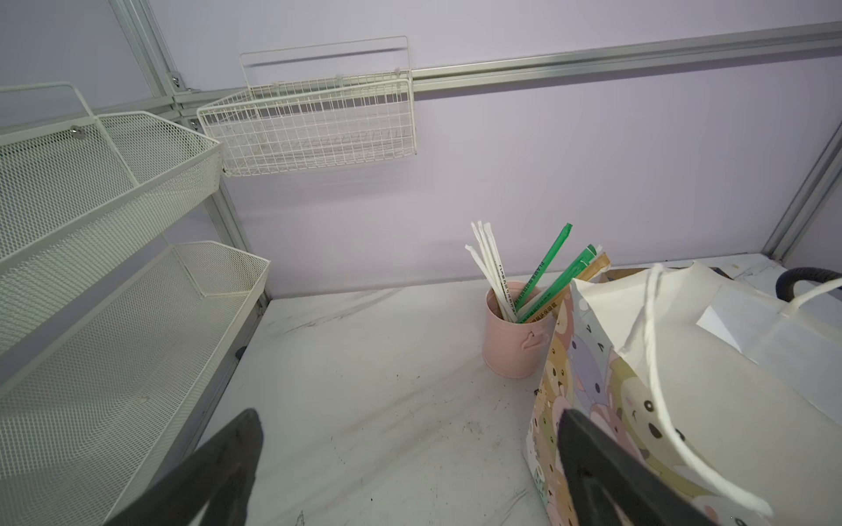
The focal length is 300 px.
The lateral move that lines the hand up with the bag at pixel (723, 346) is 25 centimeters to the right.
From the fingertips, the distance to the pink mug comes to 37 centimeters.
The forward distance from the fingertips along the approach axis to the bag is 12 centimeters.
